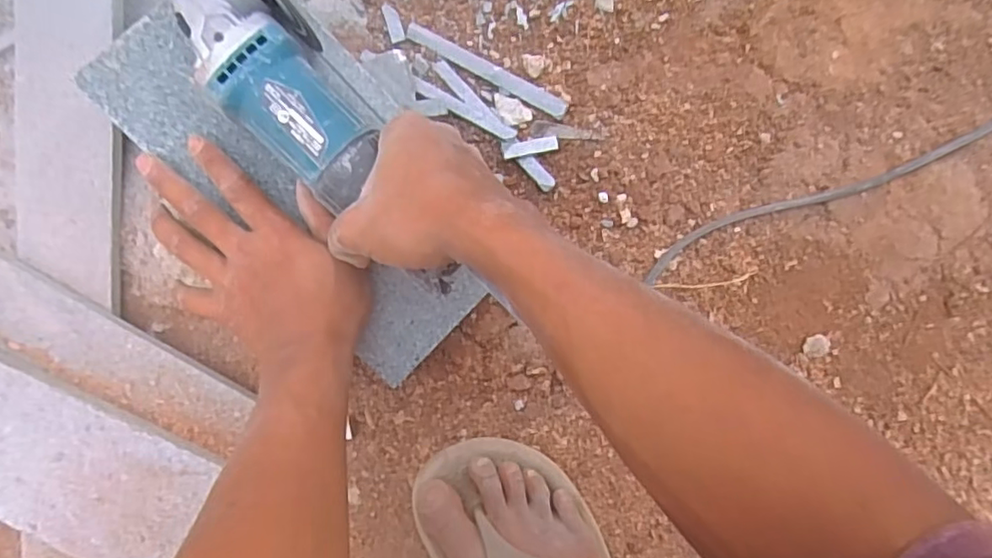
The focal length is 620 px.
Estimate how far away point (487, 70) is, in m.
0.505
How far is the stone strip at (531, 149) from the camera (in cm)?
50.3
